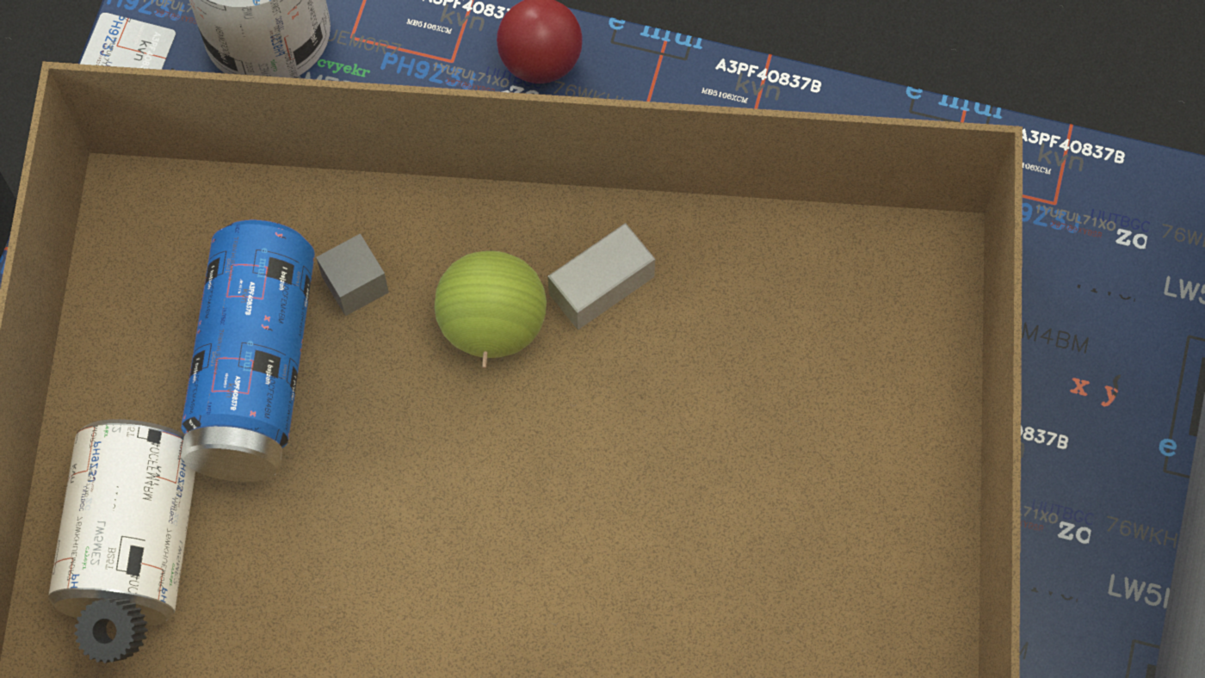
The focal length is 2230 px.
Prompt: From where this photo was taken, how far away is the block at pixel column 353, row 274 in feet?
Response: 4.6

Prompt: What distance is the can at pixel column 123, row 520 from the camera at in feet?
Response: 4.3

Prompt: So is the ball at pixel column 539, row 40 further from the camera than 2 ft, would you say?
Response: Yes

Prompt: What is the distance between the camera and point column 479, row 602 in feet?
Response: 4.5

Prompt: Tell me whether point column 862, row 0 is closer to the camera than point column 865, row 422.
Response: No

Prompt: How far is point column 1129, row 583 from me, looking through this camera in feet?
Response: 4.5

Prompt: What's the camera depth reading for point column 1081, row 387 in feet?
Response: 4.7

Prompt: Where along the depth axis is point column 1171, row 574, counting from the camera in feet?
Response: 4.5

